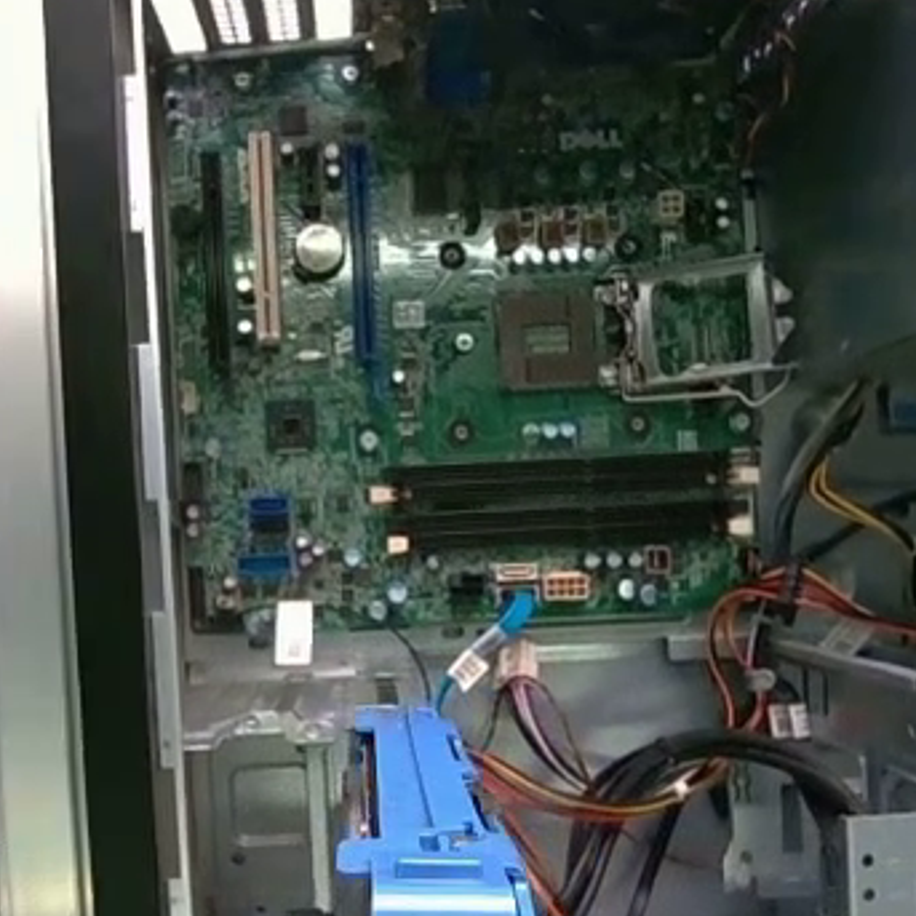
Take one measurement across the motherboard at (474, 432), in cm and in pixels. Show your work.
True span ≈ 21.8 cm
Opposite edges: (467, 109), (479, 619)
Span in pixels = √((479 − 467)² + (619 − 109)²) = 510 px
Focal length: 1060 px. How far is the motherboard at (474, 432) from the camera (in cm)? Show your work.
Depth = focal length × true span / span in pixels = 1060 × 21.8 / 510 = 45.3 cm
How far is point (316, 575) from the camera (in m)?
0.452
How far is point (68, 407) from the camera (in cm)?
29.6
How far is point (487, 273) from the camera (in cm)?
45.1
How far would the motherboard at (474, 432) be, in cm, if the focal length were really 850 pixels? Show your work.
Depth = focal length × true span / span in pixels = 850 × 21.8 / 510 = 36.3 cm
